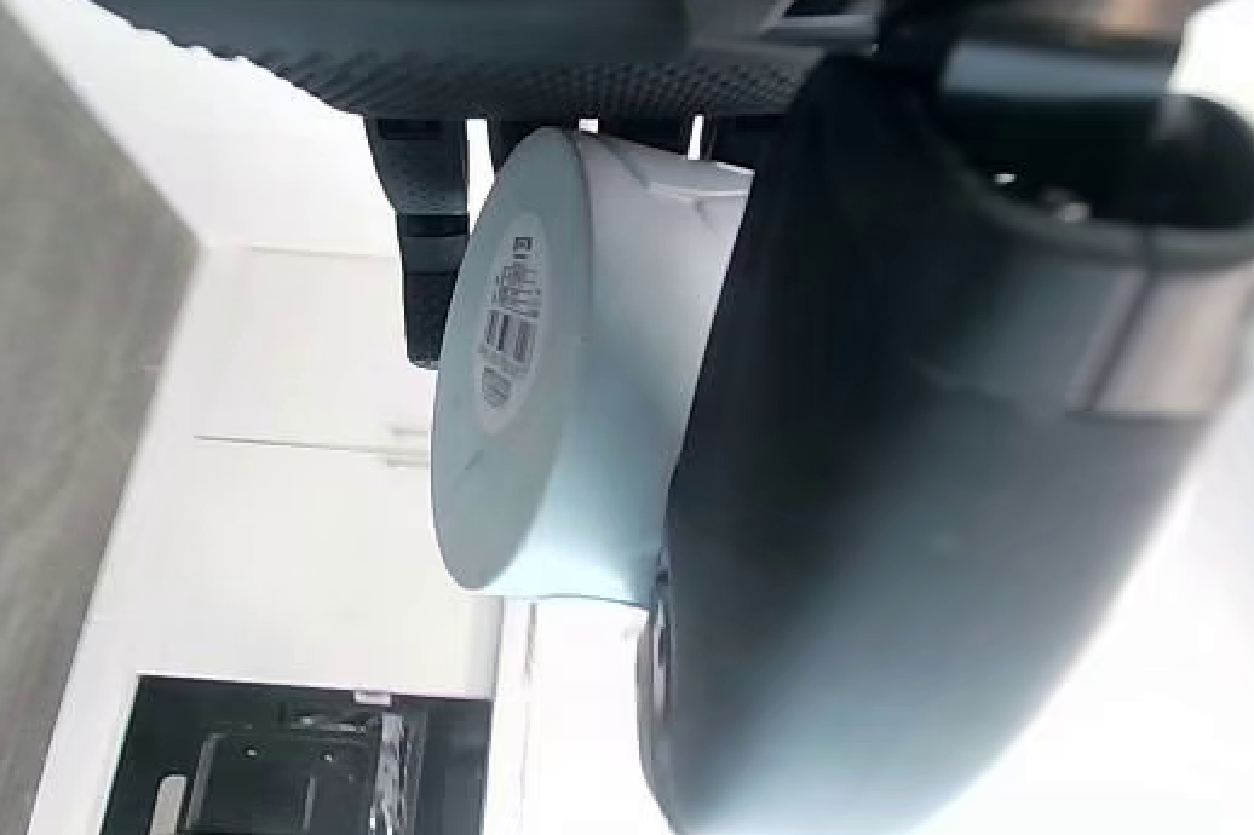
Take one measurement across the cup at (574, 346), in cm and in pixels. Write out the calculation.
True span ≈ 5.5 cm
Edge pixels: (514, 595), (624, 144)
Apparent span = sqrt((624 - 514)^2 + (595 - 144)^2) = 464 px
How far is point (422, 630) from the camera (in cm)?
129.4
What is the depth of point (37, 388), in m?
1.191
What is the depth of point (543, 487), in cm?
7.7
